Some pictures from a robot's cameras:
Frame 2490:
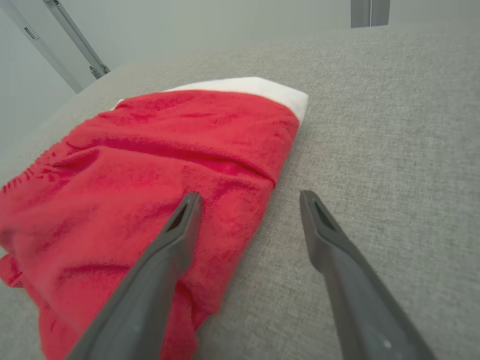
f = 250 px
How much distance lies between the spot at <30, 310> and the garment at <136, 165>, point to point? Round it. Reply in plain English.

Roughly 12 cm.

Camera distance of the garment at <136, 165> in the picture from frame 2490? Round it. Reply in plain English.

I'd estimate 12 cm.

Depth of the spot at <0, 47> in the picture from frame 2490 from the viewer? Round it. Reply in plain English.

62 cm from the camera.

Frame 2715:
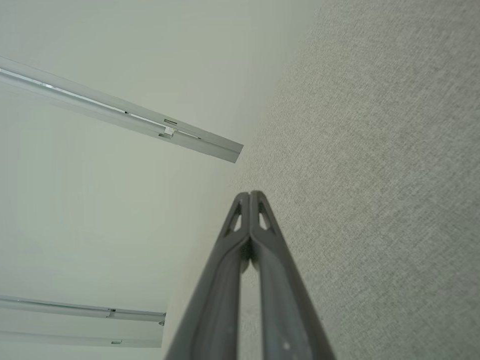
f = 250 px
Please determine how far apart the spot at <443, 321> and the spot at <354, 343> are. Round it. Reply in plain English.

About 6 cm, straight-line.

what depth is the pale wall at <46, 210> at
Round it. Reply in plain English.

Its depth is about 81 cm.

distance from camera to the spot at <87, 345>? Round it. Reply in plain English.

It's 90 cm away.

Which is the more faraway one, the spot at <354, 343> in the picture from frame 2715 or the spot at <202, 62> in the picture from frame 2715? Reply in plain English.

The spot at <202, 62> in the picture from frame 2715 is the more distant one.

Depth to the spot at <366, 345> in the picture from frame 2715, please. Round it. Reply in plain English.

I'd estimate 14 cm.

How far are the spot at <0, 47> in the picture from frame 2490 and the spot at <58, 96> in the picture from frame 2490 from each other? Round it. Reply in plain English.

It comes to 18 cm.

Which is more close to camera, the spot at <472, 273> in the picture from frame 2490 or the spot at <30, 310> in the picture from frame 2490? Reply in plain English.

Closer: the spot at <472, 273> in the picture from frame 2490

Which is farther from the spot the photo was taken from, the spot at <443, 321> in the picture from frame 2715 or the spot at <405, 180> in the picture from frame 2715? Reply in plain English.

The spot at <405, 180> in the picture from frame 2715 is deeper.

